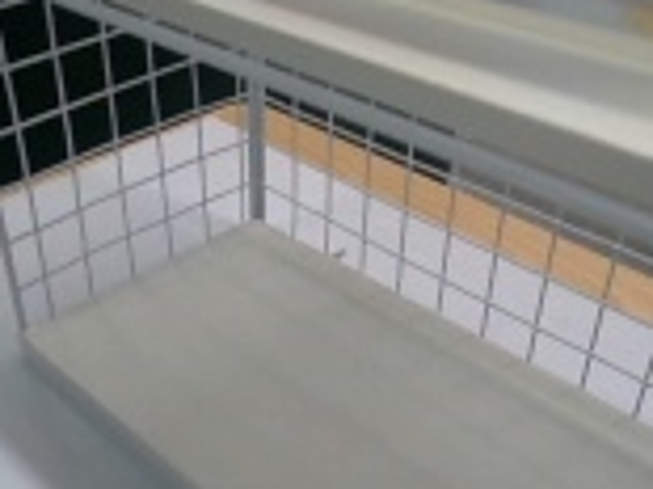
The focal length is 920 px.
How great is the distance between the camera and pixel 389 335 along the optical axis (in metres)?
0.421

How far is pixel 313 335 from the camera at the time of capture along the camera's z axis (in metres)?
0.421

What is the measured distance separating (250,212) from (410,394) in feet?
0.556

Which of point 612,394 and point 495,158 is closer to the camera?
point 495,158

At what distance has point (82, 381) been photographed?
39.0 centimetres

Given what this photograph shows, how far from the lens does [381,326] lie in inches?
16.75

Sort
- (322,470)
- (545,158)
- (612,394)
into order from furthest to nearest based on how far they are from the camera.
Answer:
(612,394) → (322,470) → (545,158)

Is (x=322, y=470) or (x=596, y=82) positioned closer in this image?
(x=596, y=82)

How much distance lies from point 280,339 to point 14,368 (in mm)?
127

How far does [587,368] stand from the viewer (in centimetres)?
39.4

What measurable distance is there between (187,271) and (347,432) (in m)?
0.138

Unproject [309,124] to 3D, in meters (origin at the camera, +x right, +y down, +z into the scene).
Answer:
(-0.013, -0.080, 0.638)

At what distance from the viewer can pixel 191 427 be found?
367 millimetres

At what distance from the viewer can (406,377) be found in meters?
0.397

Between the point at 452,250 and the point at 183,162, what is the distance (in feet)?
0.631

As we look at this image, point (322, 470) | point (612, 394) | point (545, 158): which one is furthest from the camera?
point (612, 394)

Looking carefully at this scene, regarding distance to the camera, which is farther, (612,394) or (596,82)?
(612,394)

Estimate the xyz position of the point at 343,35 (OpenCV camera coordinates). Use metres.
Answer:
(0.003, -0.046, 0.214)

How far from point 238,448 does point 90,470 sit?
6.4 cm

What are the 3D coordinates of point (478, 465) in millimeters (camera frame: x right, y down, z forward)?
(57, 85, 354)

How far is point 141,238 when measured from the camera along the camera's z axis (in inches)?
20.25

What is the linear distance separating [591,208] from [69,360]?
287mm

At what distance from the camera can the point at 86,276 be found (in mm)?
483
